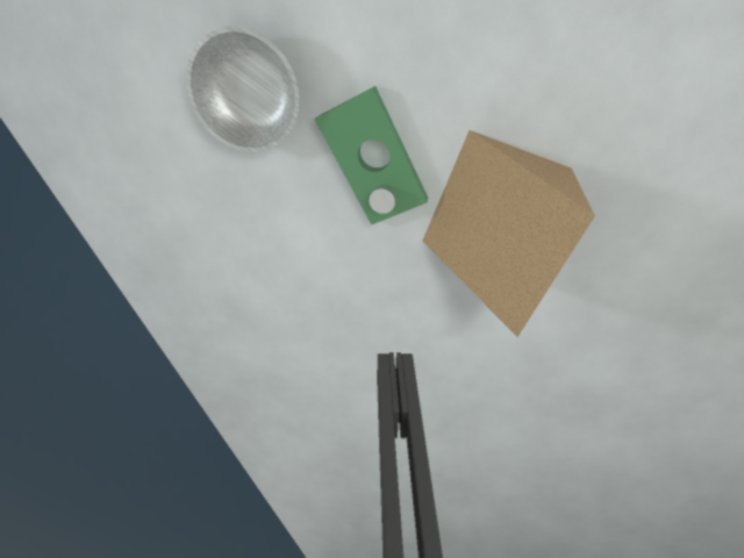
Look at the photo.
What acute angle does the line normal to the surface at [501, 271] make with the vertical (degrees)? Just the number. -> 47
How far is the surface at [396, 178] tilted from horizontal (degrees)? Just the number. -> 0
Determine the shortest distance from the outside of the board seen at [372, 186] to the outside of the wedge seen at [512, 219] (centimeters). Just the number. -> 0.8
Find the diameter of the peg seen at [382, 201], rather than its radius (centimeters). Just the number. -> 1.8
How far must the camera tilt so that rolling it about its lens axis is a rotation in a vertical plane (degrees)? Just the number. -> 57
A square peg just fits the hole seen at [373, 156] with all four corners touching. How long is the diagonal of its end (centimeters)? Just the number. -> 2.3
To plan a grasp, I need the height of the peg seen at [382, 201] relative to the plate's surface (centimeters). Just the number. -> 1.0
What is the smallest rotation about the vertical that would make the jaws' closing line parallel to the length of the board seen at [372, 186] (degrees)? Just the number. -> 61
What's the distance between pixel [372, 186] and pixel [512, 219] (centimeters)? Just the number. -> 10.0
